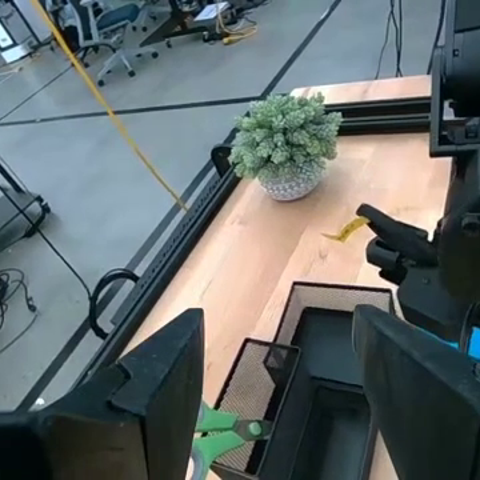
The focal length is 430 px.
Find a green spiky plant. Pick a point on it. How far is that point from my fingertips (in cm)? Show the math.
Where the fingertips would meet: pixel (278, 319), depth ≈ 11.0 cm
Green spiky plant: pixel (283, 148), depth ≈ 56.5 cm
Ahead = object depth - fingertip depth = 56.5 - 11.0 = 45.5 cm
Right of the fingertips ≈ 4.9 cm
Down from the fingertips ≈ -14.4 cm
Straight-line distance = √(ahead² + right² + down²) = √(45.5² + 4.9² + (-14.4)²) = 48.0 cm
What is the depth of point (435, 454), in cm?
7.0
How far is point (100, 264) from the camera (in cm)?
223.7
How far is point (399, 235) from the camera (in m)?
0.380
